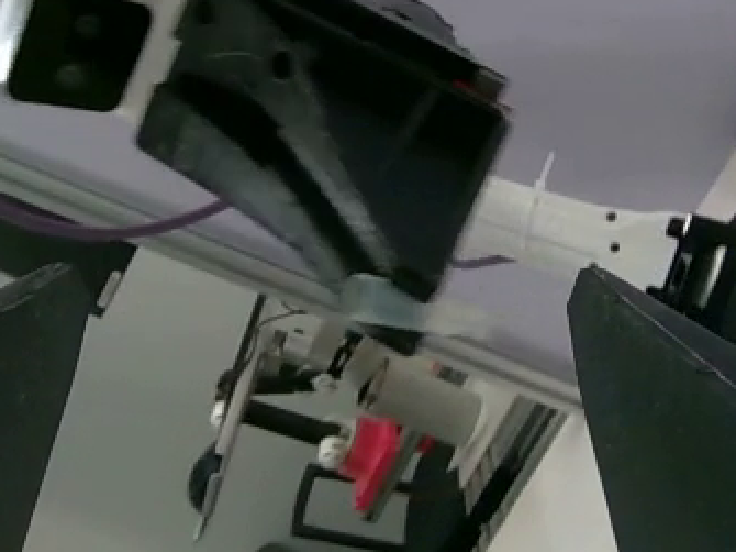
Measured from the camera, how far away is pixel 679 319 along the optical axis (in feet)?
0.391

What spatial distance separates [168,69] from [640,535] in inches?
7.50

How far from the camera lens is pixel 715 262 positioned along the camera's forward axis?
526 mm

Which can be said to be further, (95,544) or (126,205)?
(95,544)

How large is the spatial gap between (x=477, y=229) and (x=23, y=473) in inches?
18.92

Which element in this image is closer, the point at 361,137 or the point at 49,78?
the point at 361,137

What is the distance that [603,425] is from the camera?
132mm

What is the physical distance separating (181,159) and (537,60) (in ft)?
1.942

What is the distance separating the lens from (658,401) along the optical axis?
4.27 inches

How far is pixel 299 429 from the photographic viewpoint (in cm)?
174.0

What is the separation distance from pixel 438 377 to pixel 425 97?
1023mm

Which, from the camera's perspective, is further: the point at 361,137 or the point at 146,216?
the point at 146,216

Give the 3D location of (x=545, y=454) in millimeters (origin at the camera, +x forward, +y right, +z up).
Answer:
(987, 197, -195)

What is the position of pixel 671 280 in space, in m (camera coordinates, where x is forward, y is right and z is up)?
(0.534, 0.186, -0.002)

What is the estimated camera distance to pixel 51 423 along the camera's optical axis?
13.8 cm

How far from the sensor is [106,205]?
2.672 ft

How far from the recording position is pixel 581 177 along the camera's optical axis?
2.715 feet

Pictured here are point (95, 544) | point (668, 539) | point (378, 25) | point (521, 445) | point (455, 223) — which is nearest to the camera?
point (668, 539)

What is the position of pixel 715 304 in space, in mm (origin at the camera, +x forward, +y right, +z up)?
(516, 205, -16)

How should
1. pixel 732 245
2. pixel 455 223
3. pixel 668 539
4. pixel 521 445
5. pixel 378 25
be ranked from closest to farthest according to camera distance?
pixel 668 539 → pixel 455 223 → pixel 378 25 → pixel 732 245 → pixel 521 445

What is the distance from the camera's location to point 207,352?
7.919ft

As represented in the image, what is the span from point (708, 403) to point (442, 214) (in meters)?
0.116

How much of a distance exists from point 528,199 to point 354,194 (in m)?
0.402
